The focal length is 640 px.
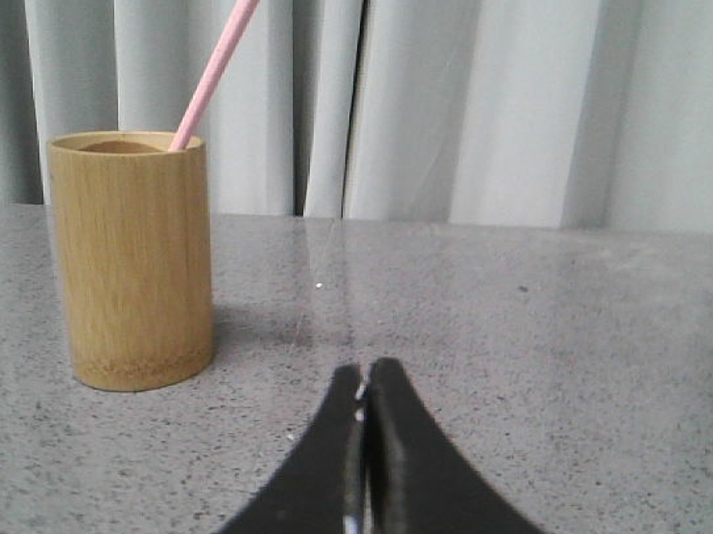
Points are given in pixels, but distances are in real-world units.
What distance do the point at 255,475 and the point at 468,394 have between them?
5.06 inches

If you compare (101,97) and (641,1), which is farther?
(101,97)

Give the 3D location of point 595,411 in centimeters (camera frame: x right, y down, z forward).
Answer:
(12.7, 7.6, 34.8)

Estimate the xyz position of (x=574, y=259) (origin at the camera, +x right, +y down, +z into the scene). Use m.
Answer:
(0.198, -0.007, 0.587)

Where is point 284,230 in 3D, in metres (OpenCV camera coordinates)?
(-0.072, -0.037, 0.643)

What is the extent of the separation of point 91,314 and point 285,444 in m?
0.122

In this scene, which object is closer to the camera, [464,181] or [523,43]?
[523,43]

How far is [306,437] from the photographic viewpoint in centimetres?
8.8

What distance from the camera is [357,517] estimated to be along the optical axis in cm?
7.3

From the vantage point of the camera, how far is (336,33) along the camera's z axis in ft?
2.082

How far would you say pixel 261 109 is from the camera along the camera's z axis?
661 millimetres

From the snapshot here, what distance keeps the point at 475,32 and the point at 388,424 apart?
0.640m

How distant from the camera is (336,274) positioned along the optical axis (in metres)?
0.531

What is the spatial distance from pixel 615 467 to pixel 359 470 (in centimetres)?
26.0

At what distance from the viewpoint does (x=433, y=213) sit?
730mm

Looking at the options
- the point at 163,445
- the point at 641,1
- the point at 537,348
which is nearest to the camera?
the point at 163,445

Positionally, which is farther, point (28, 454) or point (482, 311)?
point (482, 311)

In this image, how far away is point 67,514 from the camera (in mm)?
267

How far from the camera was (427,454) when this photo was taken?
8.2cm

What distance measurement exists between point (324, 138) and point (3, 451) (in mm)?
448

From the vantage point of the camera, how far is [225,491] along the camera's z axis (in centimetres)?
28.1

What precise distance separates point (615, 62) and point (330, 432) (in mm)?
662

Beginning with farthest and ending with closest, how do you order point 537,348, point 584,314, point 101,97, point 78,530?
point 101,97 > point 584,314 > point 537,348 > point 78,530
